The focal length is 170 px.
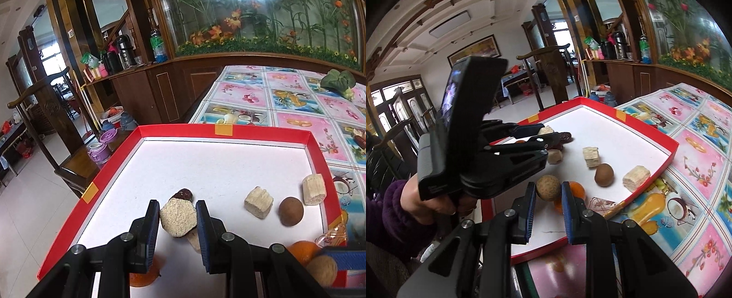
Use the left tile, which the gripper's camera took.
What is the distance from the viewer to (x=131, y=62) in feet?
5.000

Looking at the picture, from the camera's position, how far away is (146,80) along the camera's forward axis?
1.345m

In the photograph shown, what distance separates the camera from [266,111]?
1.020ft

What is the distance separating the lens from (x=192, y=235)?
0.118 metres

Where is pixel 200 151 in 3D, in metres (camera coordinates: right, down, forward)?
(0.023, 0.003, 0.229)

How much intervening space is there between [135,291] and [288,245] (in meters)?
0.136

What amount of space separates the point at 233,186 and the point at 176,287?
0.378 ft

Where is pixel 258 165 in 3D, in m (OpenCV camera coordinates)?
(0.091, 0.018, 0.188)

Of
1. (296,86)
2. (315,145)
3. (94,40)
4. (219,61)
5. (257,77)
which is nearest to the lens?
(315,145)

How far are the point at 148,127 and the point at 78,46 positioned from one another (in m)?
1.911

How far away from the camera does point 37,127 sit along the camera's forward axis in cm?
297.2

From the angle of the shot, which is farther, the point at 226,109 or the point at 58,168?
the point at 58,168

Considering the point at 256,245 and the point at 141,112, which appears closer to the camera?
the point at 256,245

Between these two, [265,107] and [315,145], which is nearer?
[315,145]

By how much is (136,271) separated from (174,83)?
152.6 centimetres

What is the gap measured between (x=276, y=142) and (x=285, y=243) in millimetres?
137

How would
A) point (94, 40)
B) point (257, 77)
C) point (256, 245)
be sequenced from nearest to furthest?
point (256, 245)
point (257, 77)
point (94, 40)

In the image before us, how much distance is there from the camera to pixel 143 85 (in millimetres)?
1390

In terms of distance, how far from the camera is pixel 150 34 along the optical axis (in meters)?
1.281

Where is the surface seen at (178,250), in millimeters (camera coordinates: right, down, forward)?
(-4, 87, 126)

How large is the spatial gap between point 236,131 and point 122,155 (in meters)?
0.163

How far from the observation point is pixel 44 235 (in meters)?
0.942

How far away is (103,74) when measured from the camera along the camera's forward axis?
1461 mm
